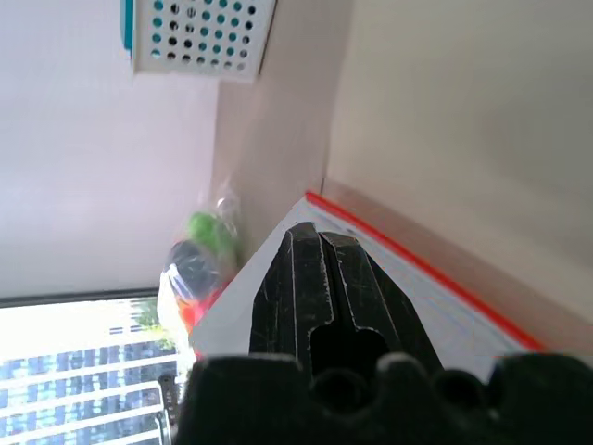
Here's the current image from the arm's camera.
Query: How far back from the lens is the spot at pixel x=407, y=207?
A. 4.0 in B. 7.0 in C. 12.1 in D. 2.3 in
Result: B. 7.0 in
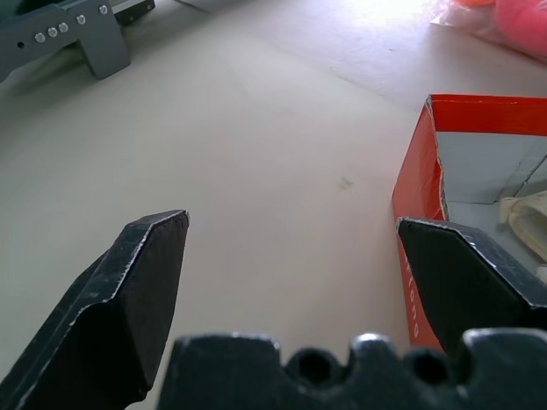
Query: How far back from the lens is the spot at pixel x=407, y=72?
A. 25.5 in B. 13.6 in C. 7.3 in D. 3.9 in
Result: B. 13.6 in
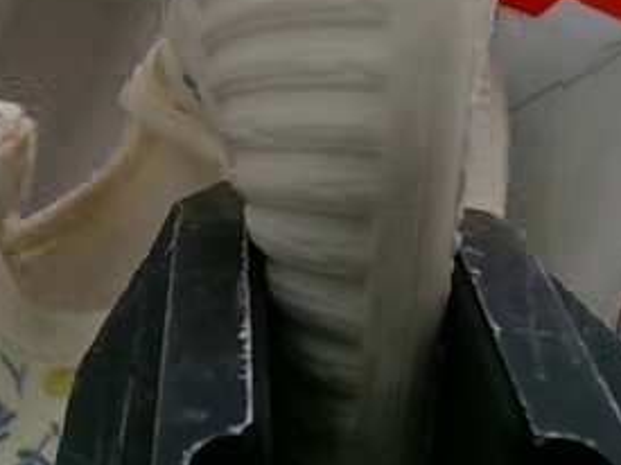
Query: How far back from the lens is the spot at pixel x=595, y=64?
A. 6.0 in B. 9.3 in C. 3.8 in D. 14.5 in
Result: B. 9.3 in
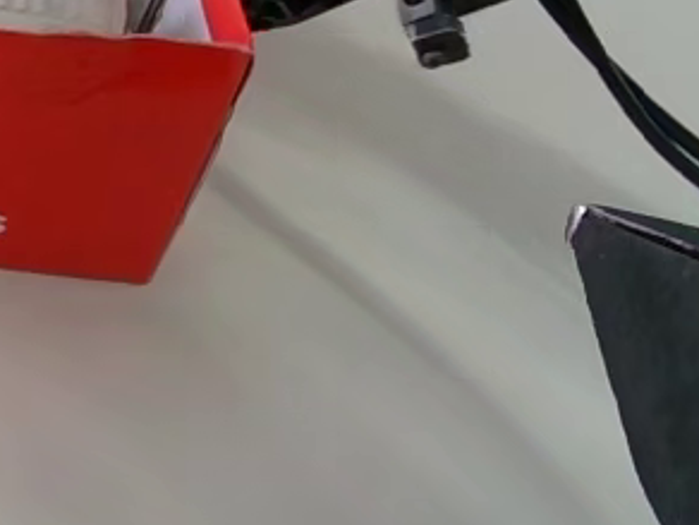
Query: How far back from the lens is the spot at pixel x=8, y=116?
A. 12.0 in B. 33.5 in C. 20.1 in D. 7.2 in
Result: D. 7.2 in
